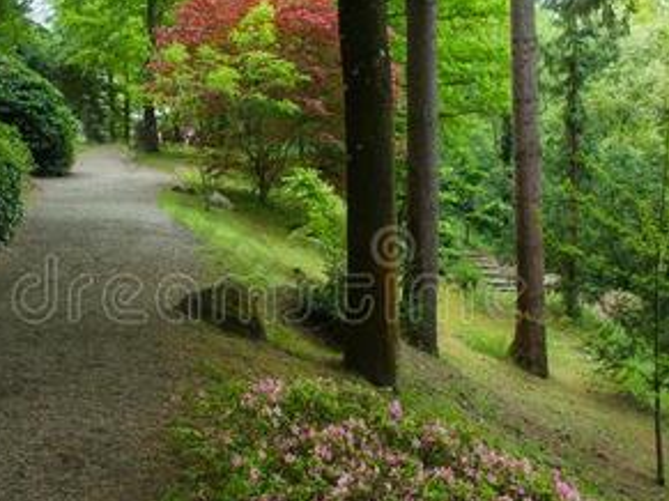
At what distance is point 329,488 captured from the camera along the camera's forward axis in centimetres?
402

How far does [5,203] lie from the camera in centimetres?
1037

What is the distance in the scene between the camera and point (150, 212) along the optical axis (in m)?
13.7

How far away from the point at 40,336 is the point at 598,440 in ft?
19.1

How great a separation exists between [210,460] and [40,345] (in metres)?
2.70

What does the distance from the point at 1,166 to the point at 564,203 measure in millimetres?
12177

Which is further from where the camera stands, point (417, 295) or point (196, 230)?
point (196, 230)

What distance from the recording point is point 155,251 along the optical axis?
10509mm

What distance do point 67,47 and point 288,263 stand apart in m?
21.3

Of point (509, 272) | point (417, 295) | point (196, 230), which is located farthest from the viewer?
point (509, 272)

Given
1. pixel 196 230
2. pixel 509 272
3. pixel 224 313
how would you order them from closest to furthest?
pixel 224 313 → pixel 196 230 → pixel 509 272

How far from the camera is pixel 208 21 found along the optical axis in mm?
13690

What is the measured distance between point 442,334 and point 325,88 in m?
4.41

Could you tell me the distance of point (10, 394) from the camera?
5.46m

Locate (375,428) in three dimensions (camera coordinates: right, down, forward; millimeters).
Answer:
(240, 1060, 5081)

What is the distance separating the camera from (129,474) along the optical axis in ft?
14.7

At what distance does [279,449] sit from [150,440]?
0.91 meters

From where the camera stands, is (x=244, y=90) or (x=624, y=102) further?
(x=624, y=102)

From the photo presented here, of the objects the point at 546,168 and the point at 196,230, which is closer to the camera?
the point at 196,230

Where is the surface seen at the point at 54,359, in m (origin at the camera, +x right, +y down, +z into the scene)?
(-2.11, 0.82, 6.25)

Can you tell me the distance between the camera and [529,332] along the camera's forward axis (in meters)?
11.5

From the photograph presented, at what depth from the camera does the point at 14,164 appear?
11.6 m

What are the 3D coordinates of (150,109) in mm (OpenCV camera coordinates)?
(-5562, -4260, 25485)
